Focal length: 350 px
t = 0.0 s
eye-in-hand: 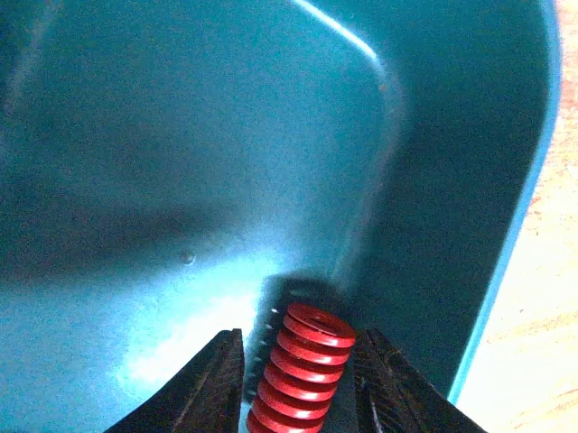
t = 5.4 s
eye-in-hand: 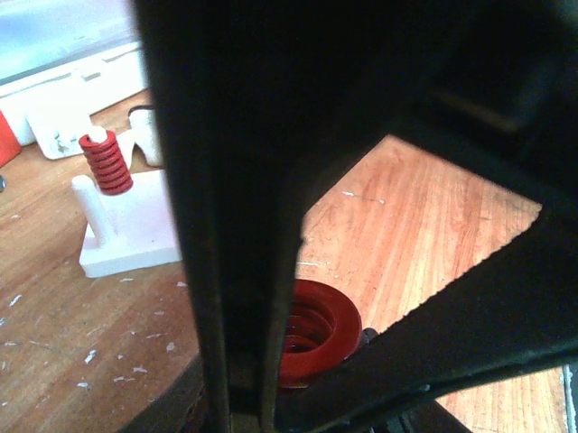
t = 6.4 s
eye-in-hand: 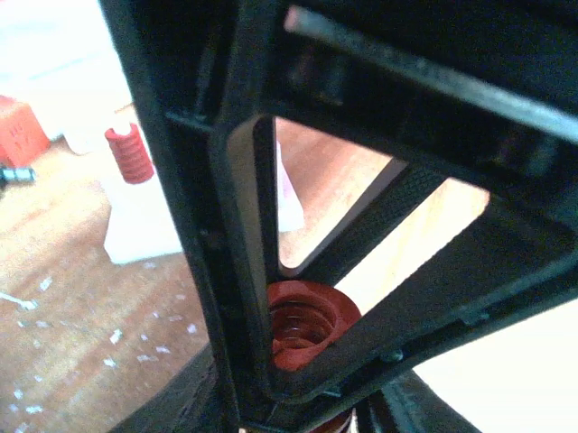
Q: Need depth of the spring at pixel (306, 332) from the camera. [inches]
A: 3.4
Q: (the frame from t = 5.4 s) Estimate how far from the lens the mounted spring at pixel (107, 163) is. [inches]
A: 12.0
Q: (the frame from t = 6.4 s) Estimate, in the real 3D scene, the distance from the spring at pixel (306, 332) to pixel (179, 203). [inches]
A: 2.3
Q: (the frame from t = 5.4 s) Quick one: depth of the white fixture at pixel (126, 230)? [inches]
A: 11.3
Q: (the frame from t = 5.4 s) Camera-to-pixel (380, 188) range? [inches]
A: 14.2
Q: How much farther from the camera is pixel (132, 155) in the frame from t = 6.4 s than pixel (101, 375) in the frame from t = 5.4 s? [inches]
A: 4.2
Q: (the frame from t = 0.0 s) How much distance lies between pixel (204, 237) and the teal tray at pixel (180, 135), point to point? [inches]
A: 1.5
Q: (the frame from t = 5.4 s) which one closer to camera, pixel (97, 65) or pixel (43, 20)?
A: pixel (43, 20)
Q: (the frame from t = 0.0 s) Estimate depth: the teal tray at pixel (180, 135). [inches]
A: 5.0
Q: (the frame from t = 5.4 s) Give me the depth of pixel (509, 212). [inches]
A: 13.1
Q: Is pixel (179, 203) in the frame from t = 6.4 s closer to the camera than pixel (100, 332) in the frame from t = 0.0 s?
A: Yes.
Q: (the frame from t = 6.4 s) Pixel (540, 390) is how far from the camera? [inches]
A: 7.6
